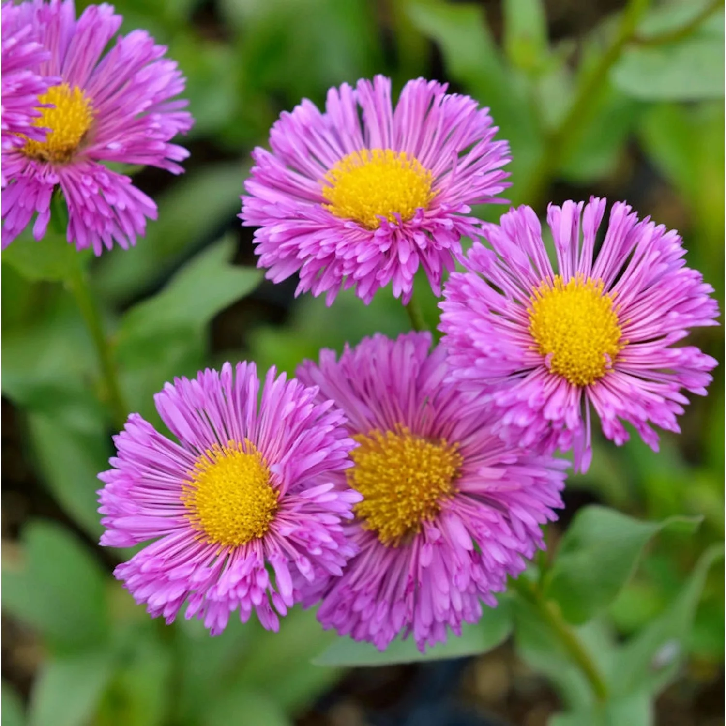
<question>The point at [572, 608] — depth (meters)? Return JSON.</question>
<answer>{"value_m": 0.195}</answer>
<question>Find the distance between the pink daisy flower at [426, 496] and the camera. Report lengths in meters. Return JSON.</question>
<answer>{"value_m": 0.177}</answer>
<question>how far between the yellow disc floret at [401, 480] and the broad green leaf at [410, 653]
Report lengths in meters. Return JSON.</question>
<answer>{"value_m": 0.023}</answer>
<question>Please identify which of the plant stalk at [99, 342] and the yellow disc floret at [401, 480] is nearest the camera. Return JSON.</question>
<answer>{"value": "yellow disc floret"}</answer>
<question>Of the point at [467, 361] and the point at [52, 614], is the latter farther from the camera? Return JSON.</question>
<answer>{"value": true}</answer>
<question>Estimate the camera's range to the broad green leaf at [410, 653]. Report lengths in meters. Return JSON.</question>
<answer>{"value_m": 0.182}</answer>
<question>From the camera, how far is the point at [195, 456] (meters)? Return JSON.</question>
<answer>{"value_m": 0.173}</answer>
